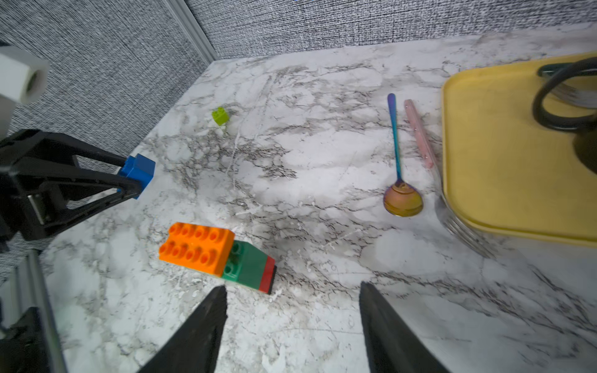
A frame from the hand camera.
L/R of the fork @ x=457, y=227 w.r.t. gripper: right
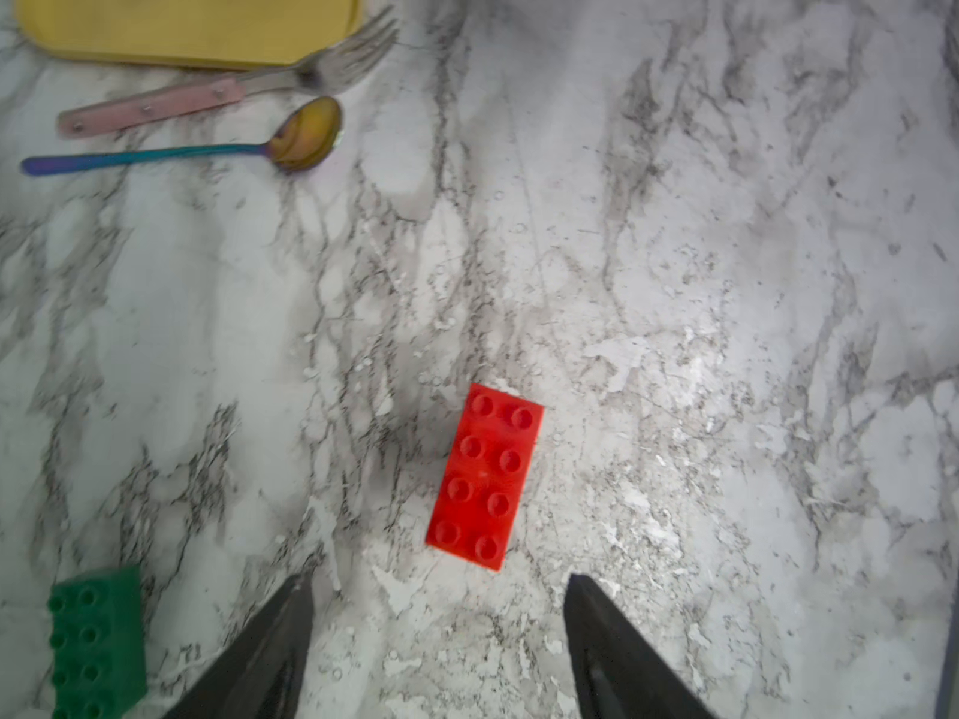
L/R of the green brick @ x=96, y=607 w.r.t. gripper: left
